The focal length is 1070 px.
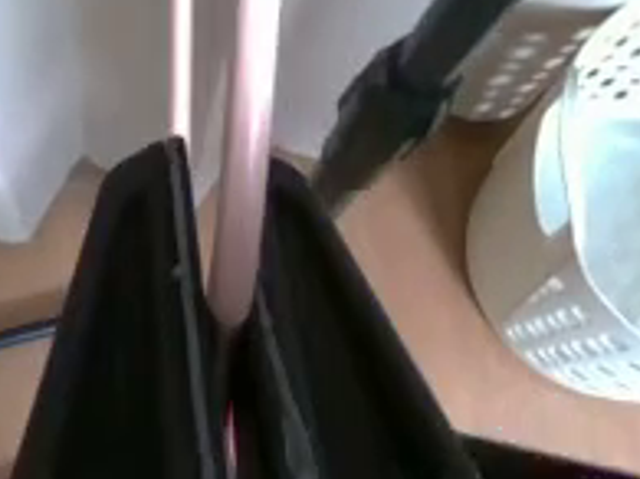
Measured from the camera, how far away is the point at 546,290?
40.54 inches

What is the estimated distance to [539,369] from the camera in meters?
1.21

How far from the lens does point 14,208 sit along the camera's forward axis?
0.99m

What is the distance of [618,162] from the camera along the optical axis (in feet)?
4.30
